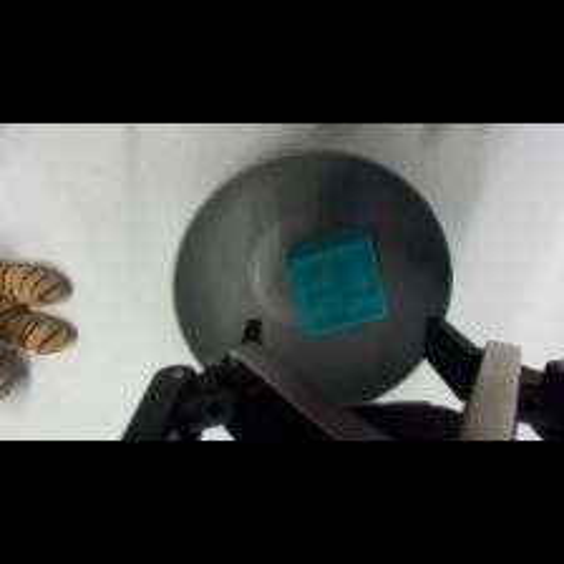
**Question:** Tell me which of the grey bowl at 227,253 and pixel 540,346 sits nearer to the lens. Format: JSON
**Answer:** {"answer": "grey bowl at 227,253"}

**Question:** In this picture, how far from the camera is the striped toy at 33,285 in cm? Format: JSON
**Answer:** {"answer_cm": 22.2}

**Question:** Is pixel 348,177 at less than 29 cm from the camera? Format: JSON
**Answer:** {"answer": true}

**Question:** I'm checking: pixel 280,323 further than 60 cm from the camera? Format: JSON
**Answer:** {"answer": false}

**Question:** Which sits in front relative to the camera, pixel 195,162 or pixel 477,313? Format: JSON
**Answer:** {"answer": "pixel 195,162"}

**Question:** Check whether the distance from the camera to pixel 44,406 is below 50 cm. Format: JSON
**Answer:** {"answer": true}

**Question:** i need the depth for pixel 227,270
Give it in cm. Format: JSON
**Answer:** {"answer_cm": 22.5}

